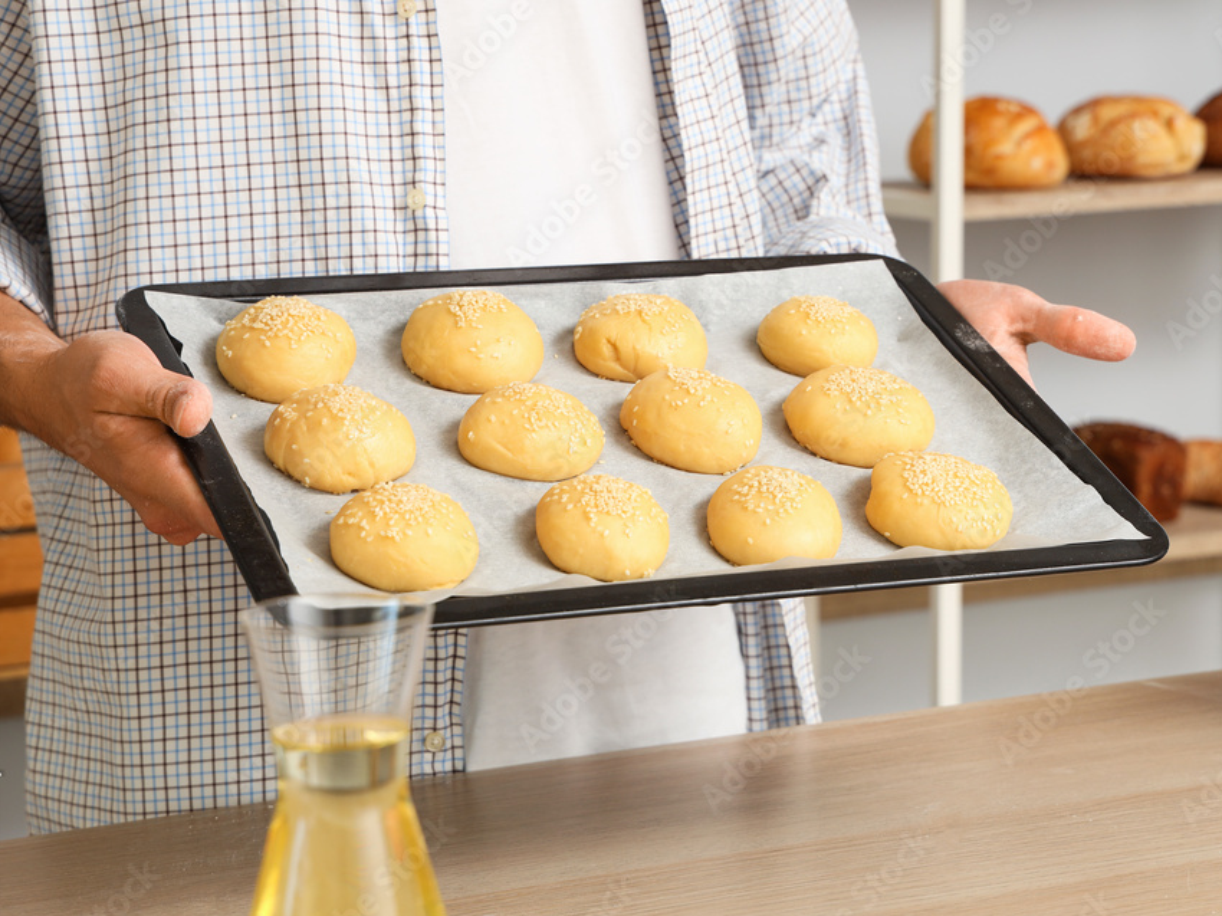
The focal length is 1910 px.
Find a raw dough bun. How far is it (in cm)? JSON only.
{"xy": [857, 414], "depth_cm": 89.4}
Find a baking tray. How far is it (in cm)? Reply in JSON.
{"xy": [708, 585], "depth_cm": 74.9}
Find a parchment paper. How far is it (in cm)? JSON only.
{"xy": [680, 491], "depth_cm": 89.0}
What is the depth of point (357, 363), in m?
0.922
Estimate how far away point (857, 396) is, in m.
0.890
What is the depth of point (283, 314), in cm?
85.1
